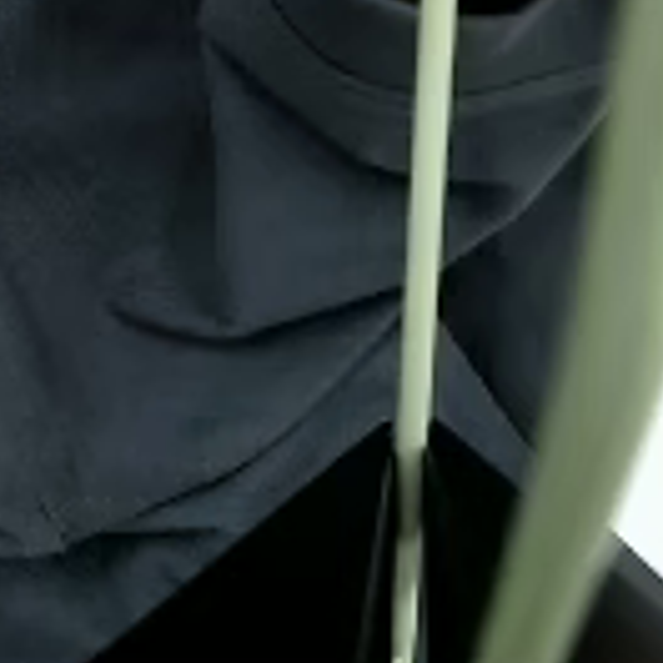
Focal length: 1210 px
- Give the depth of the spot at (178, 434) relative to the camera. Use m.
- 0.225 metres
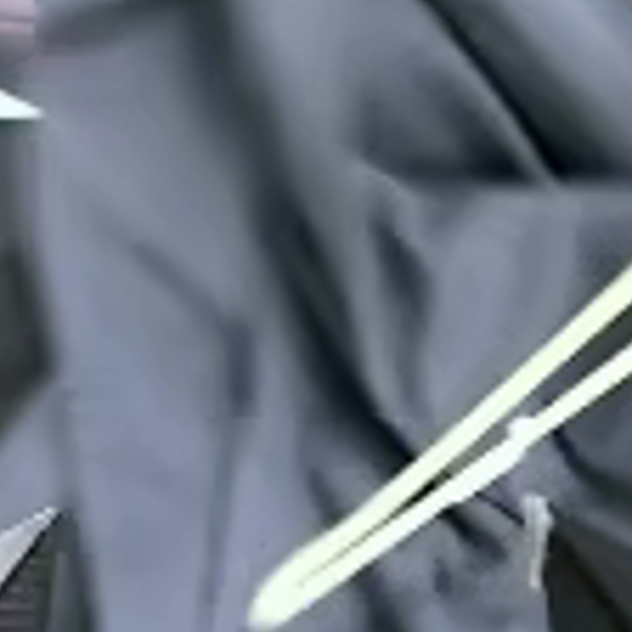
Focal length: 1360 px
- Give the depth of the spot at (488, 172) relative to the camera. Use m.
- 0.384 metres
